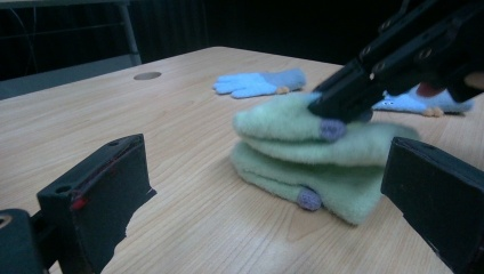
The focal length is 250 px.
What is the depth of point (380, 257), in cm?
13.8
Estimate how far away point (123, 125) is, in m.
0.290
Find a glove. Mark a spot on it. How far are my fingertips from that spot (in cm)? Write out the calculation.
Where the fingertips would meet: pixel (264, 151), depth ≈ 11.2 cm
Glove: pixel (256, 83), depth ≈ 35.8 cm
Forward = object depth − fingertip depth = 35.8 − 11.2 = 24.6 cm
Right of the fingertips ≈ 1.2 cm
Down from the fingertips ≈ -8.3 cm
Total distance = √(forward² + right² + down²) = √(24.6² + 1.2² + (-8.3)²) = 26.0 cm
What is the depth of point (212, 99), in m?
0.342
